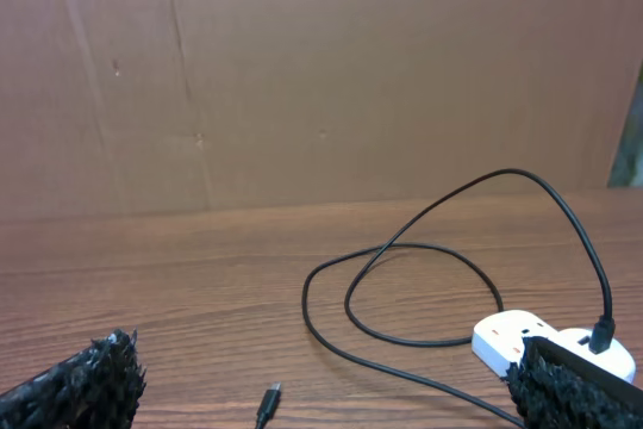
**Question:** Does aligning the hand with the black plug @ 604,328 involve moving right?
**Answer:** yes

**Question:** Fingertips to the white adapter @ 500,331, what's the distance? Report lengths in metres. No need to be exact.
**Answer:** 0.28 metres from the fingertips.

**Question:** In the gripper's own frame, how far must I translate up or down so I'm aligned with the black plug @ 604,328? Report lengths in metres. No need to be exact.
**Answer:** It's 0.10 metres down in the gripper's frame.

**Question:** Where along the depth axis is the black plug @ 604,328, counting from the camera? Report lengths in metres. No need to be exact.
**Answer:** 0.25 metres, roughly.

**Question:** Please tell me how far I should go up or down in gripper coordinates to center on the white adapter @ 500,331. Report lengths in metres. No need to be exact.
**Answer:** You'd move 0.16 metres down.

